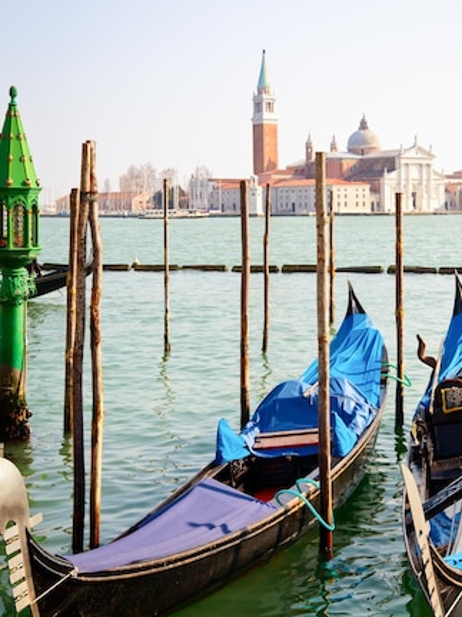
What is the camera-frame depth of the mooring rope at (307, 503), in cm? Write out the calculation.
Edges: (274, 494), (334, 529)
Physical span across the view ≈ 29.8 cm
Span in the image = √((334 - 274)² + (529 - 494)²) = 69 px
Focal length ≈ 1090 px
Depth = focal length · physical span / span in the image = 1090 · 29.8 / 69 = 470.8 cm
